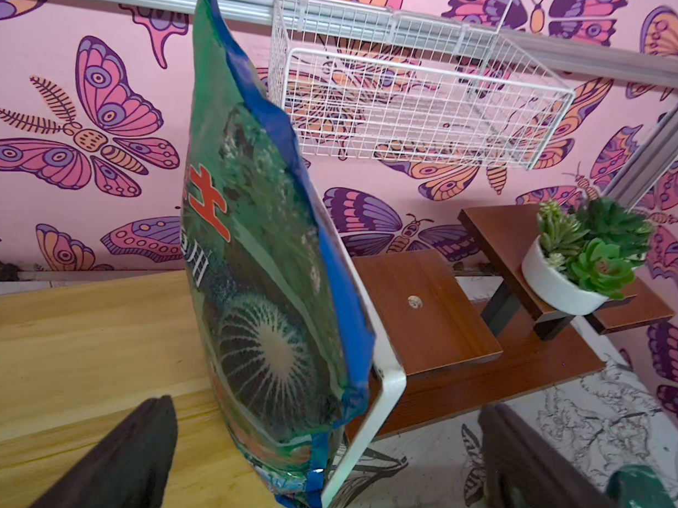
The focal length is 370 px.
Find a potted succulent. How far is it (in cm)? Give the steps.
Pixel: (582, 261)
Opposite edges: (566, 311), (603, 197)
Span in pixels = √((603 - 566)² + (311 - 197)²) = 120 px
Actual span ≈ 11.8 cm
Depth = focal length × actual span / span in pixels = 370 × 11.8 / 120 = 36.4 cm
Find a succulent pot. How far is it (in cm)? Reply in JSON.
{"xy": [578, 302], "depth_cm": 34.8}
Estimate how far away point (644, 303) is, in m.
0.51
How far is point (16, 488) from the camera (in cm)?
21.4
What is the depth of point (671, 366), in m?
0.63
